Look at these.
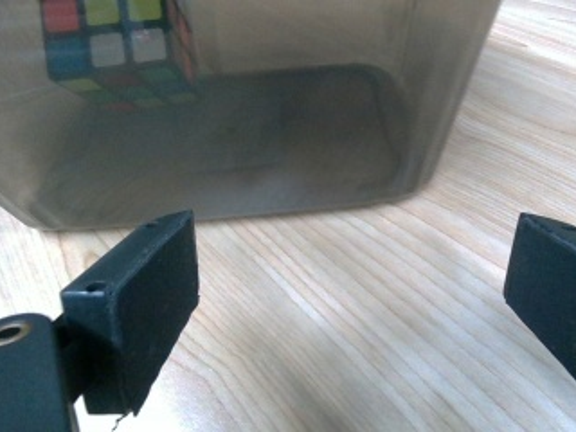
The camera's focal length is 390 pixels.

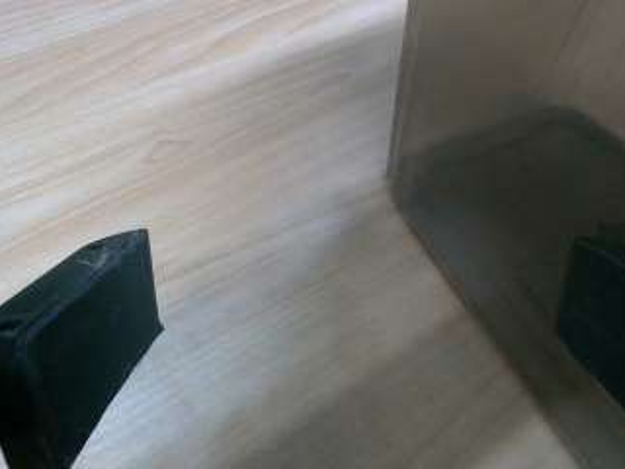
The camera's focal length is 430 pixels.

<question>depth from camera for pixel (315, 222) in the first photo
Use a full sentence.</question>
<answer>The distance from the camera to pixel (315, 222) in the first photo is 173 mm.</answer>
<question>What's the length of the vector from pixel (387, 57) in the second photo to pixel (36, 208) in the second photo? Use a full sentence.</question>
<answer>Measured point to point, pixel (387, 57) in the second photo and pixel (36, 208) in the second photo are 189 mm apart.</answer>
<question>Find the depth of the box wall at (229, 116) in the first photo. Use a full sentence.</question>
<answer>Measured from the camera, the box wall at (229, 116) in the first photo is 129 mm away.</answer>
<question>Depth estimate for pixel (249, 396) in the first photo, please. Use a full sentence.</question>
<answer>The scene depth at pixel (249, 396) in the first photo is 130 mm.</answer>
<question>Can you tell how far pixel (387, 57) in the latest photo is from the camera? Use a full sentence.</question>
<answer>The distance between the camera and pixel (387, 57) in the latest photo comes out to 235 mm.</answer>
